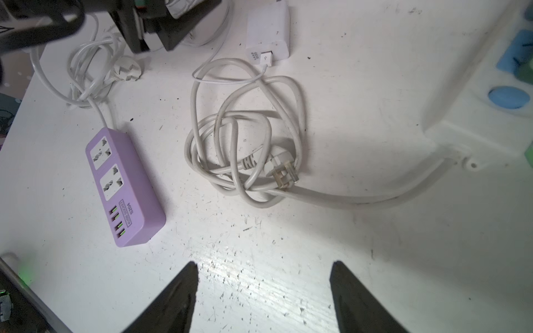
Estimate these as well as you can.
Assuming the camera doesn't move, which way should the white power strip seen at x=476, y=115 be pushed sideways so it sits in the horizontal centre of the image?
(A) right (B) left
(B)
Which way, closer to the camera or farther from it, must the white power strip seen at x=476, y=115 be carried to arrive at the thin USB lead seen at x=266, y=58?
(A) farther (B) closer
(A)
In this photo, which way must the thin USB lead seen at x=266, y=58 travel vertically to reach the white power strip seen at x=476, y=115: up or down?
(A) up (B) down
(B)
left or right: which way does the white power strip seen at x=476, y=115 go to reach the thin USB lead seen at x=266, y=58?
(A) left (B) right
(A)
